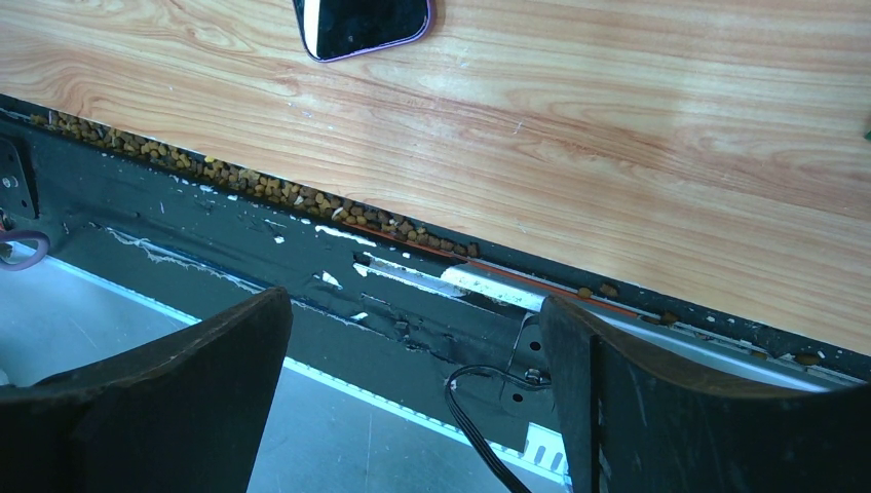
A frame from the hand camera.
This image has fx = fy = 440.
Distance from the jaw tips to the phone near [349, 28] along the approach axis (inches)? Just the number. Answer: 5.2
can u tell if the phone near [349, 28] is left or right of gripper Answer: left
